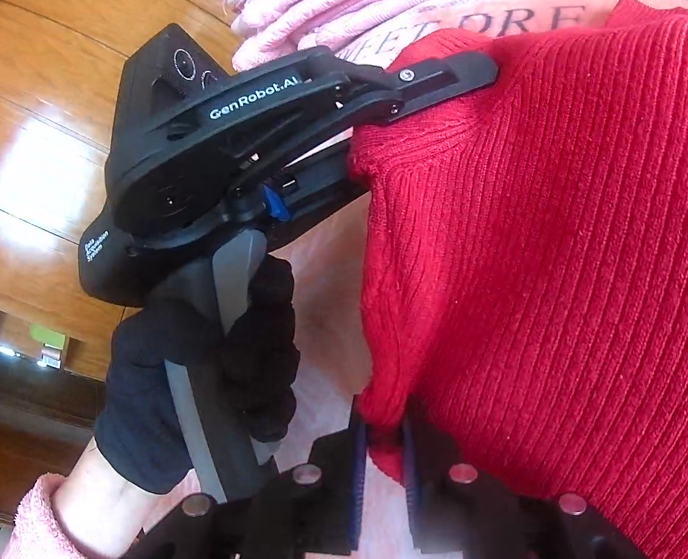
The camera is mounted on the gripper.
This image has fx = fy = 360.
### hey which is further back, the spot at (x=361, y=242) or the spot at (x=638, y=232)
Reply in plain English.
The spot at (x=361, y=242) is further away.

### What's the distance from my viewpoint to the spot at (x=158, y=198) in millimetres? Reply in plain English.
I'd estimate 96 mm.

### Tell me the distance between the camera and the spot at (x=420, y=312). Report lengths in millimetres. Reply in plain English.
Looks like 114 mm.

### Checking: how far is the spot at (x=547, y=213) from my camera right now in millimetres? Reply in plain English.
Roughly 95 mm from the viewpoint.

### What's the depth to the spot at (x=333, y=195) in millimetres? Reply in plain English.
It's roughly 161 mm from the lens.

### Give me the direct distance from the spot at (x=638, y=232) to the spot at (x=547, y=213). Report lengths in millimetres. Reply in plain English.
I'd say 30 mm.

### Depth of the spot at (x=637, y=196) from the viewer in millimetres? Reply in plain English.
Roughly 71 mm.

